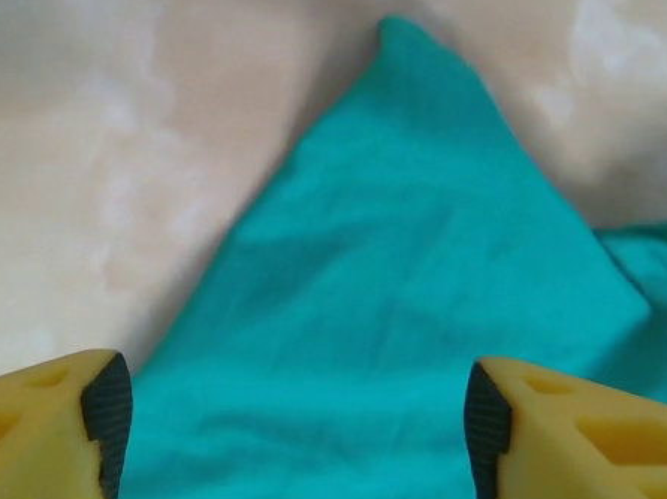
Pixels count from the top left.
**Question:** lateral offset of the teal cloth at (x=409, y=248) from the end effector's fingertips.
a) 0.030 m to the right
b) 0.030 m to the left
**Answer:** a

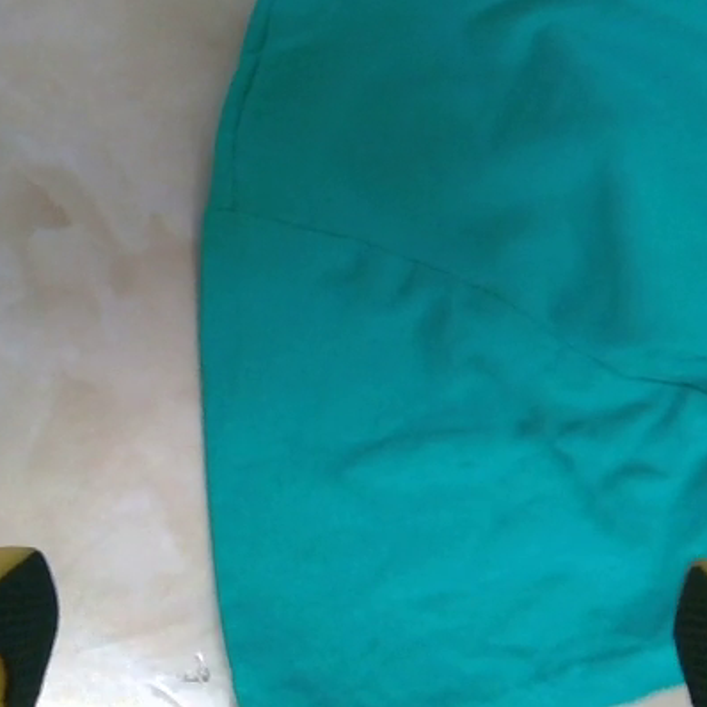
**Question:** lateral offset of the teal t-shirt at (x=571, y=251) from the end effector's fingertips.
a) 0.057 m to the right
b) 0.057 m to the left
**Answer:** a

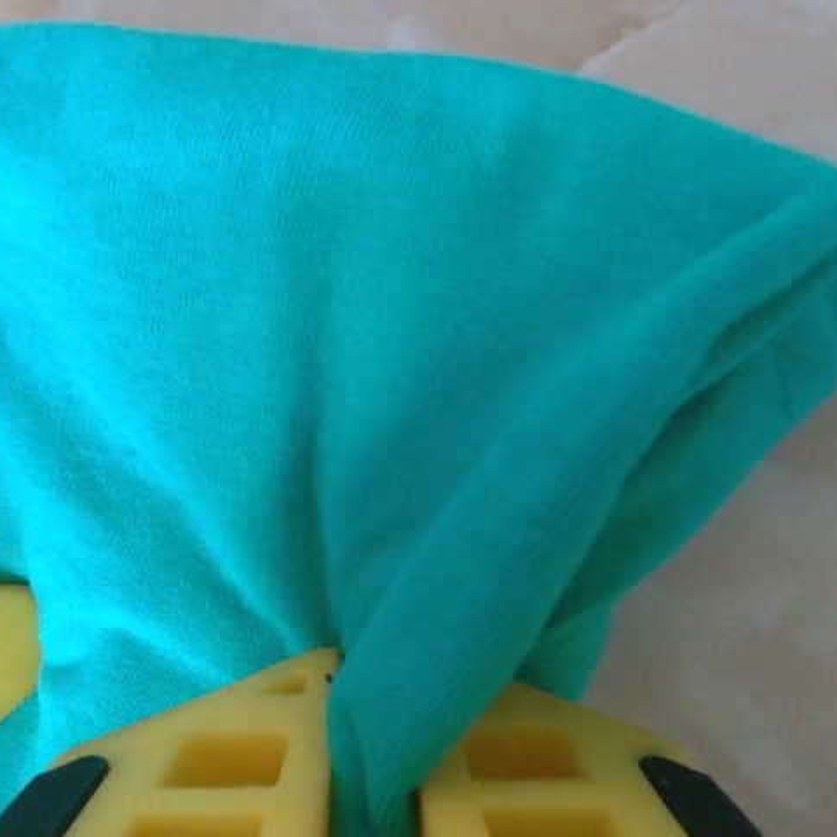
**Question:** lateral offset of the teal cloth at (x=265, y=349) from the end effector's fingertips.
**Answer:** 0.016 m to the left

